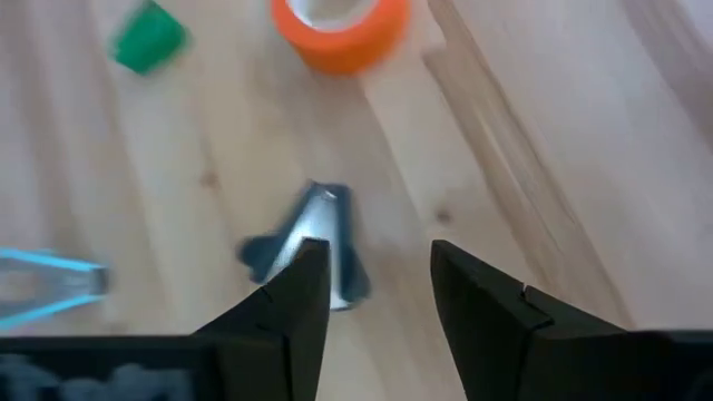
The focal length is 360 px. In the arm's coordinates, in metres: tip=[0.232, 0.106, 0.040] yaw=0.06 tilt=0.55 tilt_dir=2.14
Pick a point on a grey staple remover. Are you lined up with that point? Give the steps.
Grey staple remover: pixel (320, 216)
Where the gripper would land: (413, 256)
Gap right in the picture ≈ -0.039 m
Gap up in the picture ≈ 0.018 m
Picture right, in the arm's axes = (cos(yaw), sin(yaw)) = (cos(0.06), sin(0.06)) = (0.998, 0.060)
Picture up, in the arm's axes = (-sin(yaw), cos(yaw)) = (-0.060, 0.998)
Move = gap right × picture right + gap up × picture up = -0.039 × (0.998, 0.060) + 0.018 × (-0.060, 0.998) = (-0.040, 0.016) m
Goal = tip + move = (0.232, 0.106) + (-0.040, 0.016) = (0.192, 0.122) m
Distance to move = √((-0.040)² + 0.016²) = 0.043 m
Lined up (within 0.02 m)? 0.043 ≥ 0.02, so no
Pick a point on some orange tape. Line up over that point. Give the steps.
Orange tape: pixel (339, 26)
Where the gripper would land: (413, 256)
Gap right in the picture ≈ -0.026 m
Gap up in the picture ≈ 0.099 m
Picture right, in the arm's axes = (cos(yaw), sin(yaw)) = (cos(0.06), sin(0.06)) = (0.998, 0.060)
Picture up, in the arm's axes = (-sin(yaw), cos(yaw)) = (-0.060, 0.998)
Move = gap right × picture right + gap up × picture up = -0.026 × (0.998, 0.060) + 0.099 × (-0.060, 0.998) = (-0.032, 0.097) m
Goal = tip + move = (0.232, 0.106) + (-0.032, 0.097) = (0.200, 0.203) m
Distance to move = √((-0.032)² + 0.097²) = 0.102 m
Lined up before moving (within 0.02 m)? 0.102 ≥ 0.02, so no
